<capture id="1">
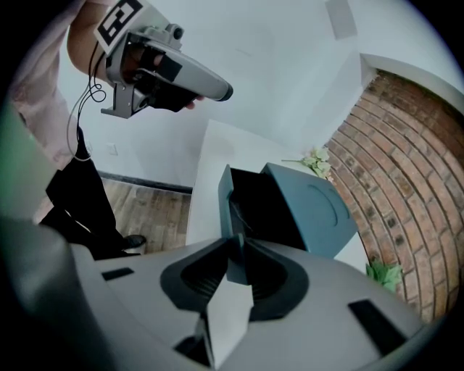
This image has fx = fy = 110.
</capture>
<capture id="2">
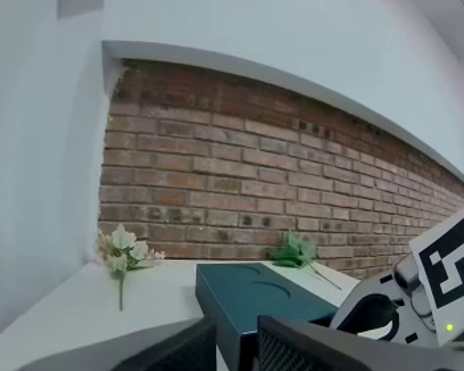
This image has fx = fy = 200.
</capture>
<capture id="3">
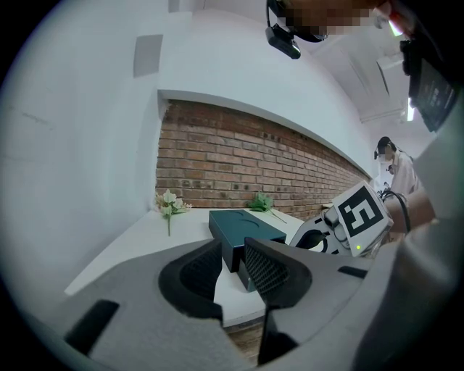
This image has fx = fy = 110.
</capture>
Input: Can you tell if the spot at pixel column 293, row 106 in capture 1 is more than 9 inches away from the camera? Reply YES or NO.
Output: YES
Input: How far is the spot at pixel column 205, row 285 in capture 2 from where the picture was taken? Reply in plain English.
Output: The spot at pixel column 205, row 285 in capture 2 sits about 11.8 inches away.
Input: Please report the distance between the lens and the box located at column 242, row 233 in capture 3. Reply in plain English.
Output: Somewhere near 9.8 inches.
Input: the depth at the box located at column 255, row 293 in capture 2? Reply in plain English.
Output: I'd say 10.2 inches.
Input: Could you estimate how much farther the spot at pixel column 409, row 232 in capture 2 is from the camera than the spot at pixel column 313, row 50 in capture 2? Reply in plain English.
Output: By about 12.3 inches.
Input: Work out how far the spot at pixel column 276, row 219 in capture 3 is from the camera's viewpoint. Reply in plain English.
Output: Its depth is about 21.3 inches.
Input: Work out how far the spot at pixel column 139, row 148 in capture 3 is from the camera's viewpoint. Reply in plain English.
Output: 15.3 inches or so.
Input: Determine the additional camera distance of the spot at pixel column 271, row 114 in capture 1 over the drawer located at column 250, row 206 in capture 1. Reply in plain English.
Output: The spot at pixel column 271, row 114 in capture 1 sits 13.9 inches further back.
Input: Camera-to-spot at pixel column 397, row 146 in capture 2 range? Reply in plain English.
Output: Roughly 39.9 inches from the viewpoint.
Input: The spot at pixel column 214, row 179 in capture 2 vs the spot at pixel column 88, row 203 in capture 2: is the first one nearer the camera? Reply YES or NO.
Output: NO
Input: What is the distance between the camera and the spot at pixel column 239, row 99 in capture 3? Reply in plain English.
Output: The depth is 21.6 inches.
